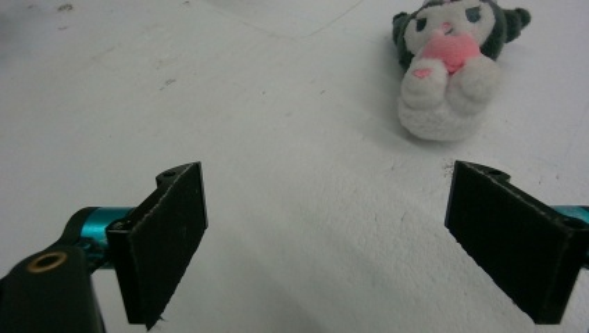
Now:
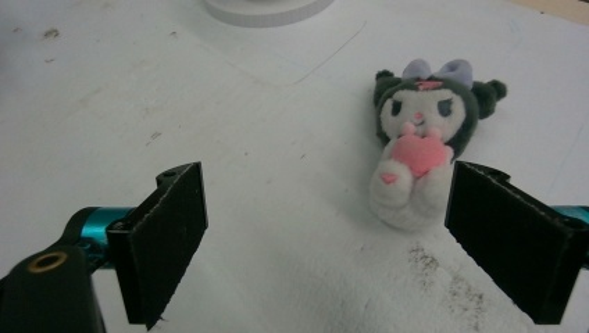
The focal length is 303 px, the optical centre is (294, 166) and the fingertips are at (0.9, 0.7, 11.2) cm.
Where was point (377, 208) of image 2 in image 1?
[408, 115]
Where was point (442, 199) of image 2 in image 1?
[481, 86]
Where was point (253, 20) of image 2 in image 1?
out of view
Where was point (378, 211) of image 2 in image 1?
[410, 118]
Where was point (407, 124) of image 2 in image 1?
[436, 30]
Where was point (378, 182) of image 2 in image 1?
[410, 78]
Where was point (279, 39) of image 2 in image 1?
[293, 2]
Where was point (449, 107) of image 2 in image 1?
[478, 13]
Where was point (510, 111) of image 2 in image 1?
[531, 47]
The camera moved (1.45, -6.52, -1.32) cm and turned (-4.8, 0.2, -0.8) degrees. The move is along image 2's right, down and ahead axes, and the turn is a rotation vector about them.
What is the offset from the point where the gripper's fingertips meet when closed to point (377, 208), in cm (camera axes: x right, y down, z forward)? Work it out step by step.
Same point in image 1: (408, 115)
Lens distortion: small
With the camera's turn undone = (408, 115) rotated by (4.8, -0.2, 0.8) degrees = (410, 90)
Disparity in y = 90 - 208 = -118 px
Pixels from centre = 90 - 166 = -76 px
Depth = (focal length * move down - pixels from centre * move ahead) / disparity = (303 * (-6.52) - (-76) * (-1.32)) / (-118) = (-1975.56 - 100.32) / (-118) = -2075.88 / (-118) = 17.6 cm
Right of the camera = (x - centre x) * depth / focal length = (377 - 294) * 17.6 / 303 = 4.8 cm
Down from the camera = (y - centre y) * depth / focal length = (208 - 166) * 17.6 / 303 = 2.4 cm
Offset = (right, down, depth) - fingertips = (4.8, 2.4, 17.6) - (0.9, 0.7, 11.2) = (3.9, 1.7, 6.4) cm
Would the fingertips close on that exact spot? no
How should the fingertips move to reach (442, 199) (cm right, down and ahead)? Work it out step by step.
Same point in image 1: (481, 86)
Lens distortion: small
With the camera's turn undone = (481, 86) rotated by (4.8, -0.2, 0.8) degrees = (486, 61)
Disparity in y = 61 - 199 = -138 px
Pixels from centre = 61 - 166 = -105 px
Depth = (focal length * move down - pixels from centre * move ahead) / disparity = (303 * (-6.52) - (-105) * (-1.32)) / (-138) = (-1975.56 - 138.6) / (-138) = -2114.16 / (-138) = 15.3 cm
Right of the camera = (x - centre x) * depth / focal length = (442 - 294) * 15.3 / 303 = 7.5 cm
Down from the camera = (y - centre y) * depth / focal length = (199 - 166) * 15.3 / 303 = 1.7 cm
Offset = (right, down, depth) - fingertips = (7.5, 1.7, 15.3) - (0.9, 0.7, 11.2) = (6.6, 1.0, 4.1) cm
Would the fingertips close on that exact spot? no
